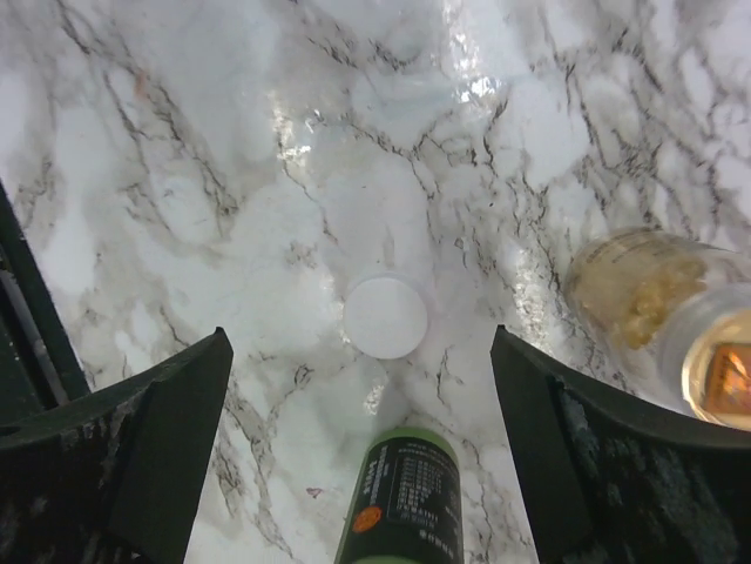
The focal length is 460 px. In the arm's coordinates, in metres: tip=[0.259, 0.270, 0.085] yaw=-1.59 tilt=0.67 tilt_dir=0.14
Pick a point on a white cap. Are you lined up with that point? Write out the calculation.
White cap: at (384, 310)
Spot straight below the gripper: (381, 300)
Error right in the picture: about 0.001 m
Error up in the picture: about -0.004 m
Picture right, in the arm's axes = (cos(yaw), sin(yaw)) = (cos(-1.59), sin(-1.59)) = (-0.019, -1.000)
Picture up, in the arm's axes = (-sin(yaw), cos(yaw)) = (1.000, -0.019)
Move = error right * picture right + error up * picture up = 0.001 * (-0.019, -1.000) + (-0.004) * (1.000, -0.019) = (-0.004, -0.001) m
Target = tip + move = (0.259, 0.270) + (-0.004, -0.001) = (0.255, 0.269) m
Distance to move = sqrt((-0.004)^2 + (-0.001)^2) = 0.004 m
Lined up (within 0.02 m)? 0.004 < 0.02, so yes
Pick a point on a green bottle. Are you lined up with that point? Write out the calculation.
Green bottle: at (405, 508)
Spot straight below the gripper: (381, 300)
Error right in the picture: about 0.013 m
Error up in the picture: about -0.070 m
Picture right, in the arm's axes = (cos(yaw), sin(yaw)) = (cos(-1.59), sin(-1.59)) = (-0.019, -1.000)
Picture up, in the arm's axes = (-sin(yaw), cos(yaw)) = (1.000, -0.019)
Move = error right * picture right + error up * picture up = 0.013 * (-0.019, -1.000) + (-0.070) * (1.000, -0.019) = (-0.070, -0.012) m
Target = tip + move = (0.259, 0.270) + (-0.070, -0.012) = (0.189, 0.258) m
Distance to move = sqrt((-0.070)^2 + (-0.012)^2) = 0.071 m
Lined up (within 0.02 m)? 0.071 >= 0.02, so no
